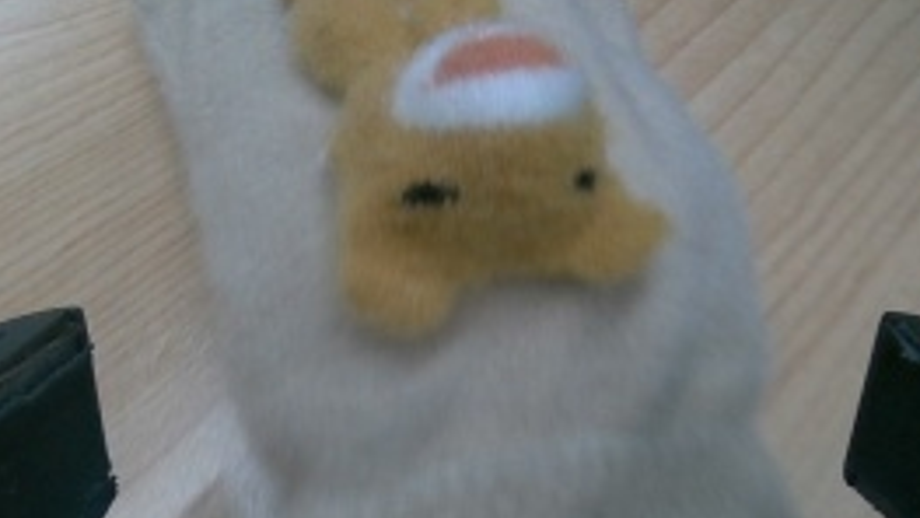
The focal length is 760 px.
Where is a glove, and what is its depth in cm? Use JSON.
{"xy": [508, 460], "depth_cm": 11.3}
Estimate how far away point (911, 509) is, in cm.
7.0
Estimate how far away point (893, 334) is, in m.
0.070
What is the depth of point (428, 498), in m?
0.111
